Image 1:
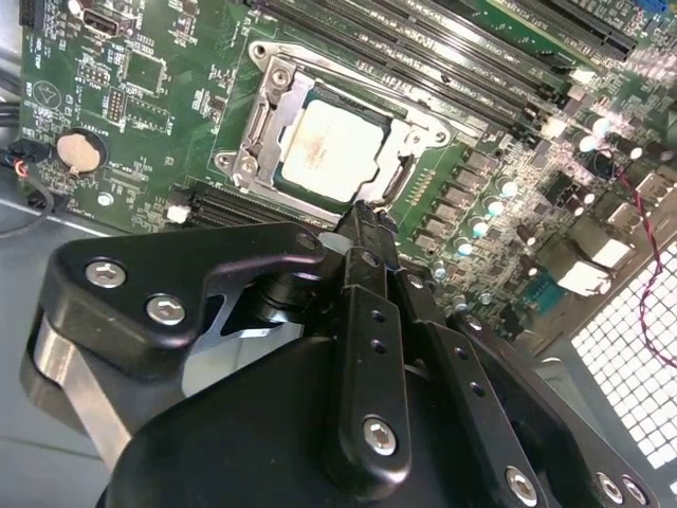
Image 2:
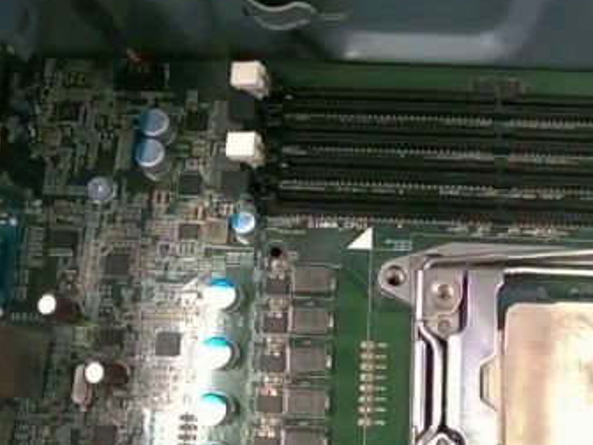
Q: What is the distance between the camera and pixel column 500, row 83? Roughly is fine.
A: 20 cm
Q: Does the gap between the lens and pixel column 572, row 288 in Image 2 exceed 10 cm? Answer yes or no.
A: Yes
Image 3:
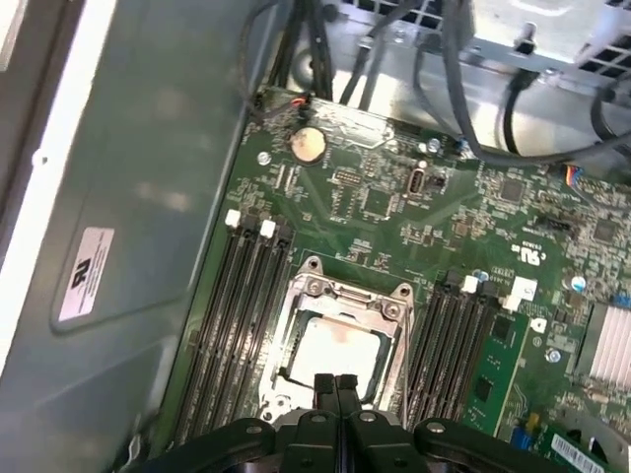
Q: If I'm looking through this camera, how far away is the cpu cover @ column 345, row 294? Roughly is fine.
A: 22 cm
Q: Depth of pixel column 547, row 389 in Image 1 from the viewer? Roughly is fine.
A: 10 cm
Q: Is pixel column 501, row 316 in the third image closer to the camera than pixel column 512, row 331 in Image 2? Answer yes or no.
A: No
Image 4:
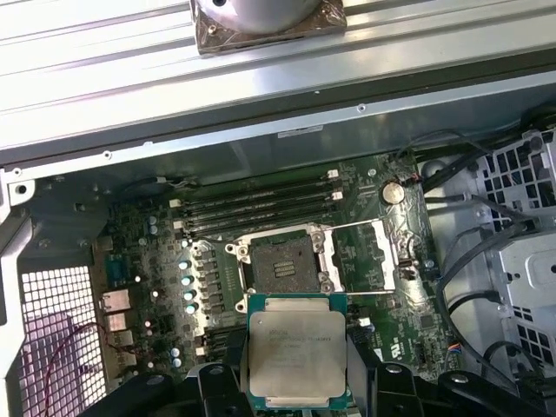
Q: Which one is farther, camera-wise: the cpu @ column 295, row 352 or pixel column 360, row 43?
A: Pixel column 360, row 43
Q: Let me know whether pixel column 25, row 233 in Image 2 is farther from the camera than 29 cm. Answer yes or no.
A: No
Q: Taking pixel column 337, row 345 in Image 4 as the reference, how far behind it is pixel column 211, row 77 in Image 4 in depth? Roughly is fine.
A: 21 cm
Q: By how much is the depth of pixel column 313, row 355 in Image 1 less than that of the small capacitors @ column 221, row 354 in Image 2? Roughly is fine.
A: 9 cm
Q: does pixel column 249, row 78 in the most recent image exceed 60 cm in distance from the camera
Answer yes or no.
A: No
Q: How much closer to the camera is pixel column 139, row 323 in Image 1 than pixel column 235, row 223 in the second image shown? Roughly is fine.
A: 12 cm
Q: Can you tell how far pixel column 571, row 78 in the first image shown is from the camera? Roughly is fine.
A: 19 cm
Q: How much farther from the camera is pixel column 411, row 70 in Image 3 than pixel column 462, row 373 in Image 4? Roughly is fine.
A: 14 cm
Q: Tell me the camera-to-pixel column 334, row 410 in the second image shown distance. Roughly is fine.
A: 18 cm
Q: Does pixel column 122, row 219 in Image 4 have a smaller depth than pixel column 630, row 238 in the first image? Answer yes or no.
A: No
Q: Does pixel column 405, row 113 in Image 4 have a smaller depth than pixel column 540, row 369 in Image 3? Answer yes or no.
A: Yes
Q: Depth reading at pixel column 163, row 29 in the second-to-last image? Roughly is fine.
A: 12 cm
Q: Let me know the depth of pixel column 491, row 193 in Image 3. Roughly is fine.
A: 23 cm
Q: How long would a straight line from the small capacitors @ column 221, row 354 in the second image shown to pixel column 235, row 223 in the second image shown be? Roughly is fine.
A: 3 cm
